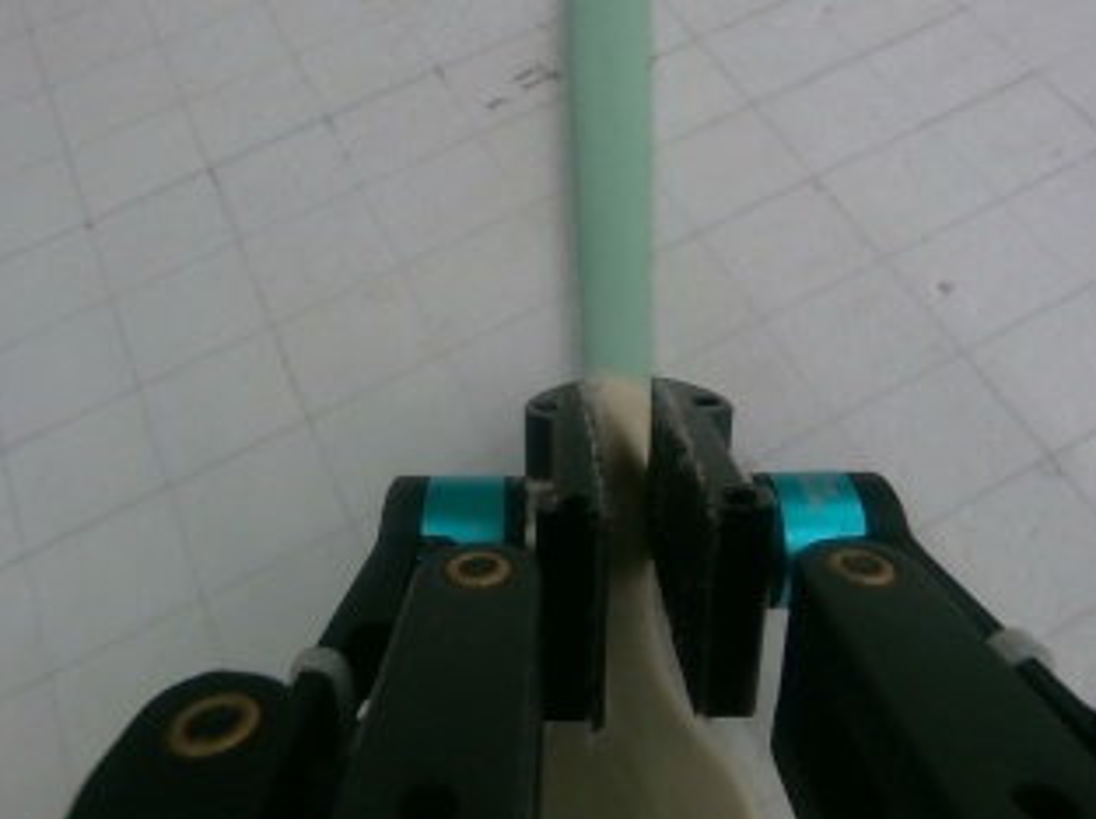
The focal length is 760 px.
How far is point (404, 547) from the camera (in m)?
0.07
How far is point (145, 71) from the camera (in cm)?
15.6
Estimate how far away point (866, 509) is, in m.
0.07
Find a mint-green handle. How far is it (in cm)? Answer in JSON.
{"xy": [607, 148], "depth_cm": 13.6}
